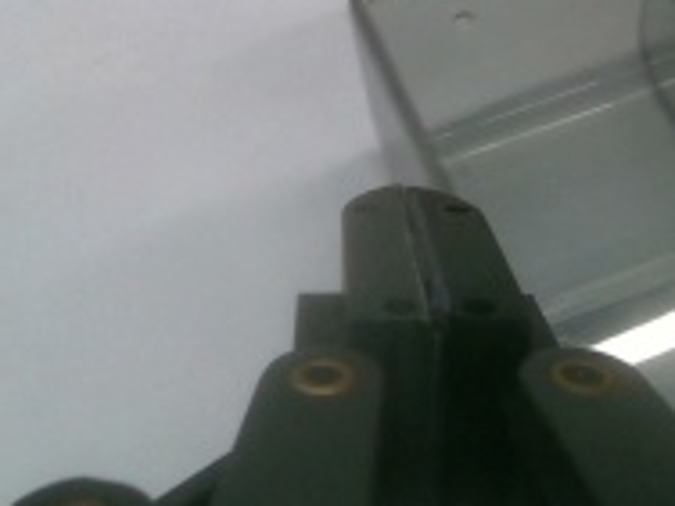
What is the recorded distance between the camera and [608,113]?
0.171 meters

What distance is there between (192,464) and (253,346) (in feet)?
0.086

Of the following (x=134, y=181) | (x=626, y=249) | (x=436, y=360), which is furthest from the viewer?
(x=134, y=181)

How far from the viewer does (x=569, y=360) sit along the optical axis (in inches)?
2.98

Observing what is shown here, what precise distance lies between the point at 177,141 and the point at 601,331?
0.104 metres

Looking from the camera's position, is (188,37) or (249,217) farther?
(188,37)

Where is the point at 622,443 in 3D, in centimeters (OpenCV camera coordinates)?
(2.3, 1.5, 6.4)

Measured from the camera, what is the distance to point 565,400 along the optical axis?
70 mm

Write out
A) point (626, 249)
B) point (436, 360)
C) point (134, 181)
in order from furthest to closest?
point (134, 181) > point (626, 249) > point (436, 360)

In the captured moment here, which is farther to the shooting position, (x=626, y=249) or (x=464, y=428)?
(x=626, y=249)

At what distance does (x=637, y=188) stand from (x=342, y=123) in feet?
0.216

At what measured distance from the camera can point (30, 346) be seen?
0.562 feet

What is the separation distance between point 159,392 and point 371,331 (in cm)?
9.5

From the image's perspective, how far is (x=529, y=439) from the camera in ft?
0.231

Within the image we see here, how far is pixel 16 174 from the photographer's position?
18.9 cm

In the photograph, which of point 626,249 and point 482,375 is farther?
point 626,249

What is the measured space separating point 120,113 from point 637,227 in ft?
0.402

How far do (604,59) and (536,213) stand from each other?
1.66 inches

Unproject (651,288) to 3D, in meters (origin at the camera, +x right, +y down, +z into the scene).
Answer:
(0.062, 0.007, 0.155)

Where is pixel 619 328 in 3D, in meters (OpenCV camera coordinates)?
(0.053, 0.014, 0.149)

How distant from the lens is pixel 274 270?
0.555ft

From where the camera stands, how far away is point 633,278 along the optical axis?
0.514 ft

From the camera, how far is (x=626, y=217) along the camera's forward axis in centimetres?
16.1
